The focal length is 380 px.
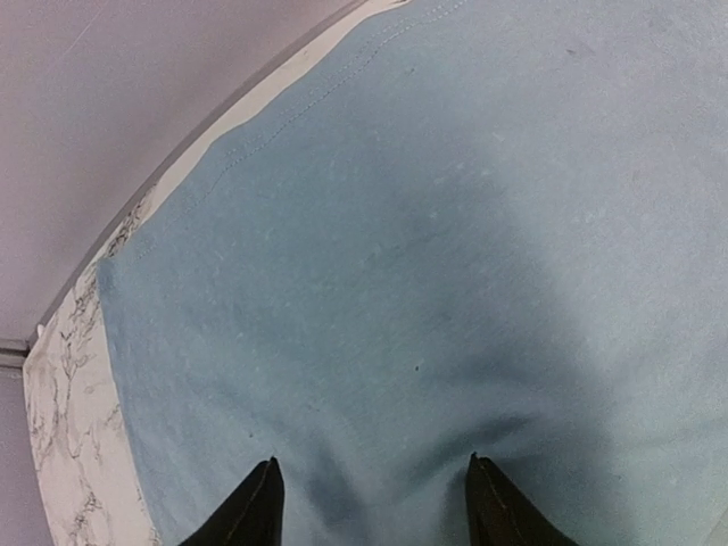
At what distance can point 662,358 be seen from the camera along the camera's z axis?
0.260 ft

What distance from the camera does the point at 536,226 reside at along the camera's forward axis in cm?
10.2

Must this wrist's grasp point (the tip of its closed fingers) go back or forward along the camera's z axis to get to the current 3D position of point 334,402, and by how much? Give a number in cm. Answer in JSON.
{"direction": "forward", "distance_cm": 2.6}

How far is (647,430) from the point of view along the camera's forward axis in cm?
7.7

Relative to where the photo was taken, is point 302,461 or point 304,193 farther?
point 304,193

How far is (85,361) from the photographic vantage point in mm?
209

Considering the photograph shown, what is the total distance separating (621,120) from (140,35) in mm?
217

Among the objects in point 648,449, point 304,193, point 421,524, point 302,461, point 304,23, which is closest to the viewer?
point 648,449

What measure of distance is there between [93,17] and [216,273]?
0.149m

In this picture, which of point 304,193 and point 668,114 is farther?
point 304,193

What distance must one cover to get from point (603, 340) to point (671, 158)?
0.058 meters

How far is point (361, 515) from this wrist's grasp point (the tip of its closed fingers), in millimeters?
26

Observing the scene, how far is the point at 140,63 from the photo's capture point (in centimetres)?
15.9

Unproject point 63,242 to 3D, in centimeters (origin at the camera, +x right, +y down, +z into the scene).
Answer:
(-24.8, -3.0, 23.9)

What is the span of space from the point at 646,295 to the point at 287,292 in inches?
4.56

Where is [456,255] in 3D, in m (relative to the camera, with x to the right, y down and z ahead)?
(0.025, -0.007, 0.111)

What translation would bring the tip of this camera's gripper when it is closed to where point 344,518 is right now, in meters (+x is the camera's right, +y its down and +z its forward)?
(-0.010, 0.024, 0.016)

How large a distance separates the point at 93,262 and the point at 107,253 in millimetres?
24

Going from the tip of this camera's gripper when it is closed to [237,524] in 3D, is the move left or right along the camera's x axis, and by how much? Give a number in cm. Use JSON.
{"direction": "left", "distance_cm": 2.7}

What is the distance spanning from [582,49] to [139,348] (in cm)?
23.8

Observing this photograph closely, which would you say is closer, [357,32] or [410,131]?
[410,131]

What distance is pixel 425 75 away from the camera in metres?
0.128

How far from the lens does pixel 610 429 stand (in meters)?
0.082

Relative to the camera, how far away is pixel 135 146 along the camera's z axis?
203mm

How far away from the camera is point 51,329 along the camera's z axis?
0.830ft

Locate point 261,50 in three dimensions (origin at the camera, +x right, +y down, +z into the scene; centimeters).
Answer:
(-6.0, -12.6, 17.8)

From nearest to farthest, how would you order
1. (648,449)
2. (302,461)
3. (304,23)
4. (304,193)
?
(648,449)
(302,461)
(304,193)
(304,23)
